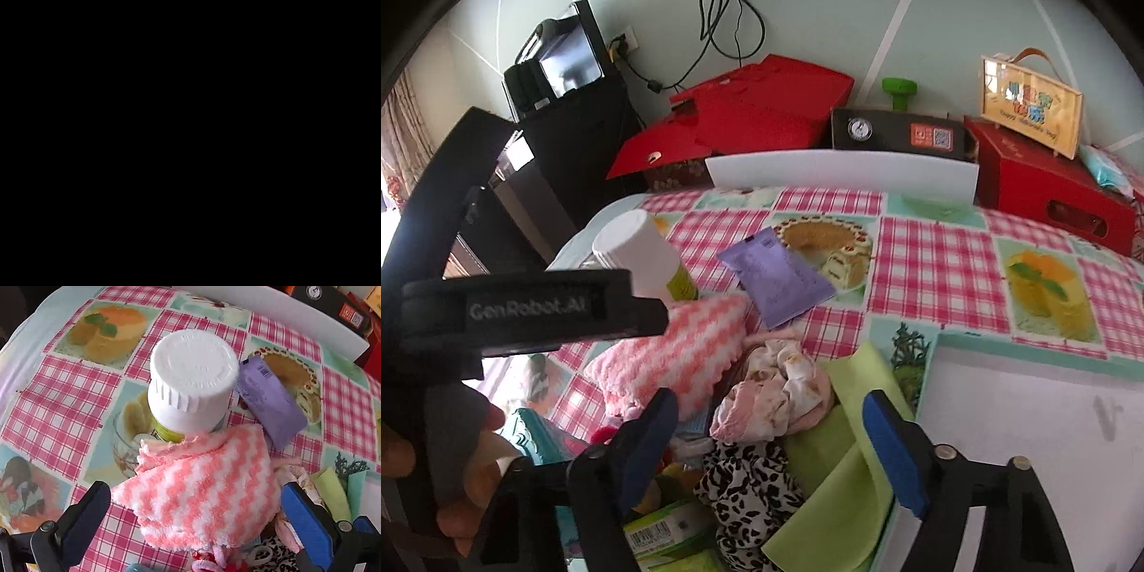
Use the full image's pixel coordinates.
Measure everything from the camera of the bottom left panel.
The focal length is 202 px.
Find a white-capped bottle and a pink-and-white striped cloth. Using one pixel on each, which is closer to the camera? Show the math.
White-capped bottle: pixel (192, 384), depth ≈ 10.2 cm
Pink-and-white striped cloth: pixel (205, 489), depth ≈ 13.6 cm
Depths: 10.2 < 13.6
Closer: white-capped bottle
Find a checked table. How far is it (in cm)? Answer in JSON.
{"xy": [64, 397], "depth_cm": 19.3}
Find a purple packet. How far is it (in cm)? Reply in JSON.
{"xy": [268, 400], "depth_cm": 20.5}
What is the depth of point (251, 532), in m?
0.128
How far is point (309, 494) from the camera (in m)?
0.157
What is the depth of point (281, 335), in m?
0.262
